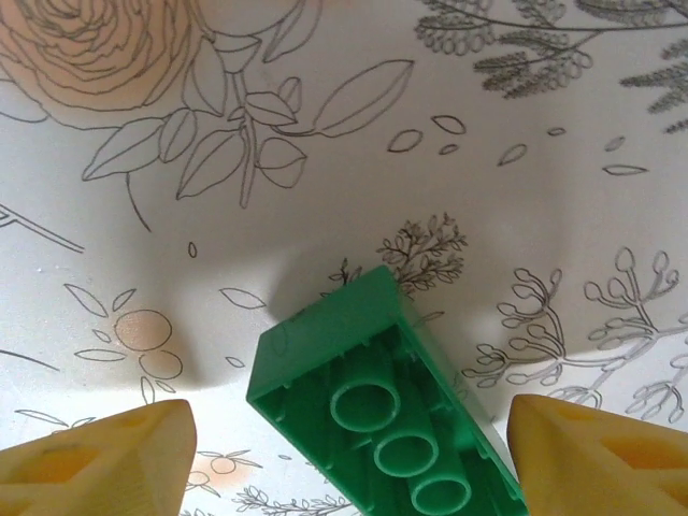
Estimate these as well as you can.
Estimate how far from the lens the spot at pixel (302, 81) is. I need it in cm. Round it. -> 7 cm
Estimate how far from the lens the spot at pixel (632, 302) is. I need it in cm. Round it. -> 10 cm
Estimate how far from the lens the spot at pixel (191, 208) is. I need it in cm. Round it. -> 8 cm
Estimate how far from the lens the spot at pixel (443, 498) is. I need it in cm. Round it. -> 9 cm
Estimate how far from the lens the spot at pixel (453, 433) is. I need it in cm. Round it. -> 9 cm
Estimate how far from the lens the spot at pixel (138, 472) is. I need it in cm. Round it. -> 7 cm
